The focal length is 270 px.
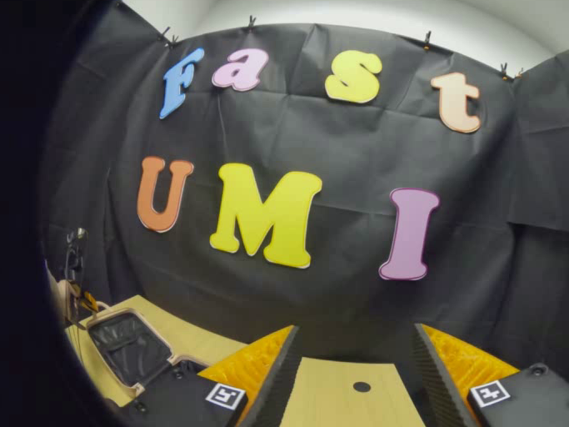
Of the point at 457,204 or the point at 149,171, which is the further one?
the point at 149,171

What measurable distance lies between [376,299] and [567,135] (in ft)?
3.089

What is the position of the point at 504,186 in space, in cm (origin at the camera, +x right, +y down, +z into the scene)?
(77.0, -13.2, 74.3)

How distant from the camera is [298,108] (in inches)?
33.37

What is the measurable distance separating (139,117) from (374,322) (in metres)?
1.308

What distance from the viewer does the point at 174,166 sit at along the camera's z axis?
93.7 cm

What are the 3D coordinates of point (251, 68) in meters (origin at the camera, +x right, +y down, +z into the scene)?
(-0.162, -0.618, 0.908)

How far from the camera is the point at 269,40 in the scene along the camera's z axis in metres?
0.915

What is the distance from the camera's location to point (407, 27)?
2.853 feet

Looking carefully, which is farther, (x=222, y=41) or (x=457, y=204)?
(x=222, y=41)

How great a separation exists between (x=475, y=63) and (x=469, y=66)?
0.046m

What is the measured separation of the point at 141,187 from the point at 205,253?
0.405 m

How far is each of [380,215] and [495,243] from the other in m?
0.435

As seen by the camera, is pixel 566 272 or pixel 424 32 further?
pixel 424 32

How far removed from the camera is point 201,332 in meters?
0.894

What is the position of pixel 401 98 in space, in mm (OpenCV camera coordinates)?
(370, -453, 793)

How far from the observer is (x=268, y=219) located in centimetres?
82.9

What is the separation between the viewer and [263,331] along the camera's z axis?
84.3 centimetres

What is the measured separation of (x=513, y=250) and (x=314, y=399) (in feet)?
2.882

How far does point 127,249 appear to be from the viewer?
0.993 meters

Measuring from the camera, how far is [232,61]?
939mm
